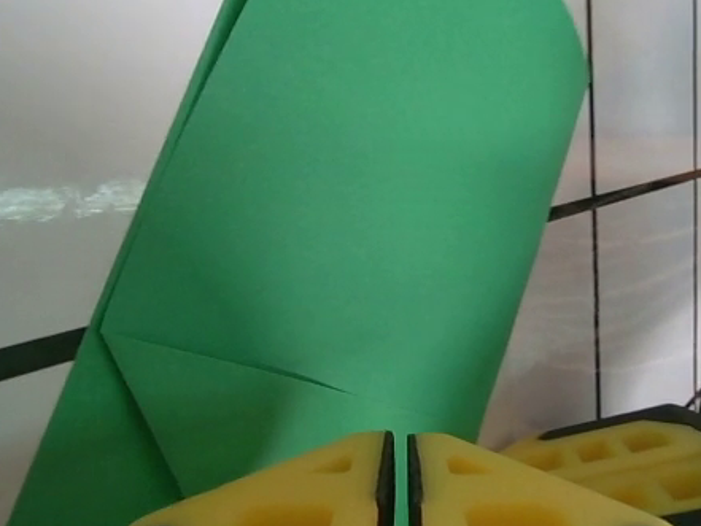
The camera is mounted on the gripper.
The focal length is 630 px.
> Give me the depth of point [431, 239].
about 0.134 metres
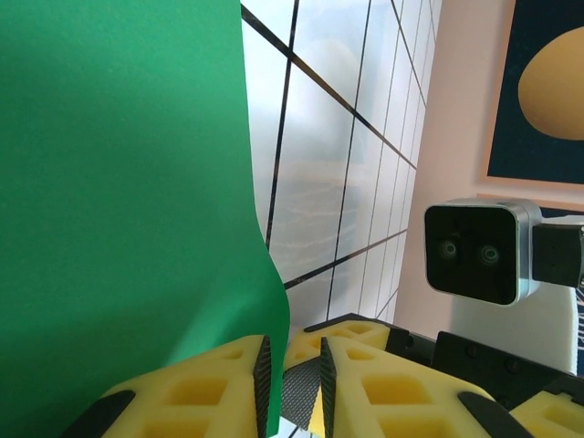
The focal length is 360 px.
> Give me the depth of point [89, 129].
about 0.070 metres
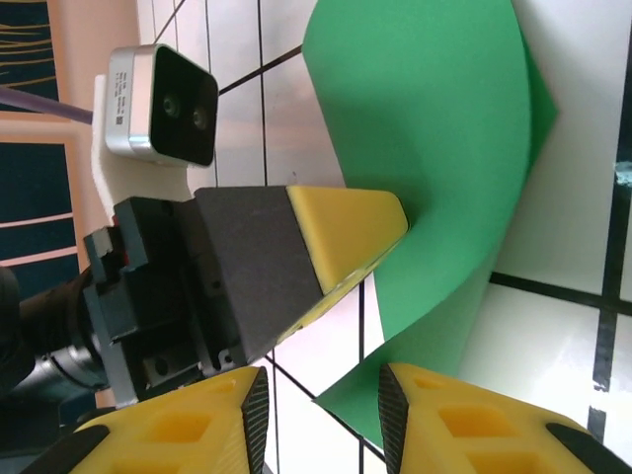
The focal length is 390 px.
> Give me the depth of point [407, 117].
about 0.147 metres
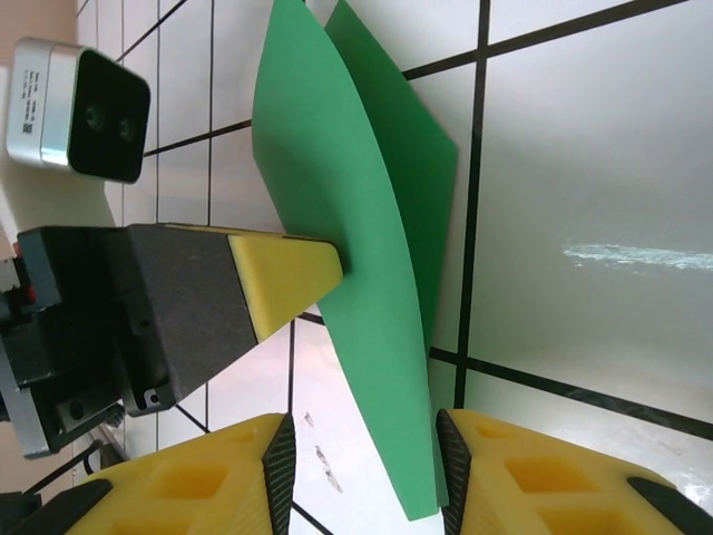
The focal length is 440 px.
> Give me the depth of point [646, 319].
about 0.108 metres
